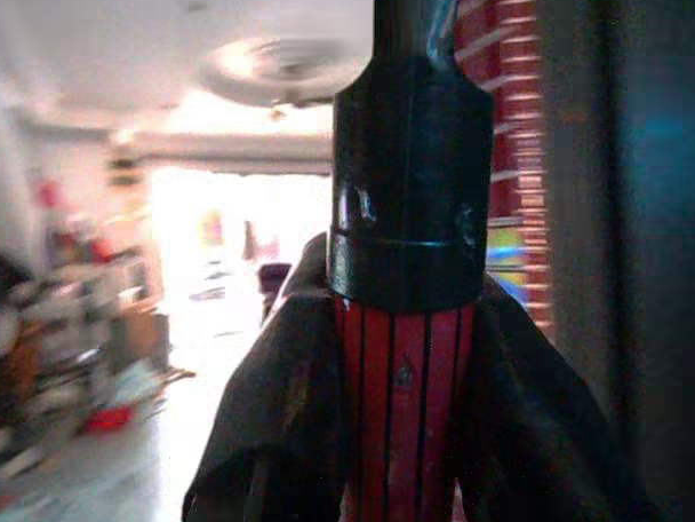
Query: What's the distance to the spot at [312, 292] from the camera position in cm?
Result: 7.3 centimetres
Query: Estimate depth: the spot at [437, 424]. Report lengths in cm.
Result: 6.9 centimetres
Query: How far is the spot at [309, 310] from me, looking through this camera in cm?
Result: 7.0 centimetres
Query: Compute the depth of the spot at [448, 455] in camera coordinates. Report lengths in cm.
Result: 7.3 centimetres
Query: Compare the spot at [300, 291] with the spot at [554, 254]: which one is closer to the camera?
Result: the spot at [300, 291]
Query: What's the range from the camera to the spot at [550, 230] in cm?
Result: 47.2 centimetres
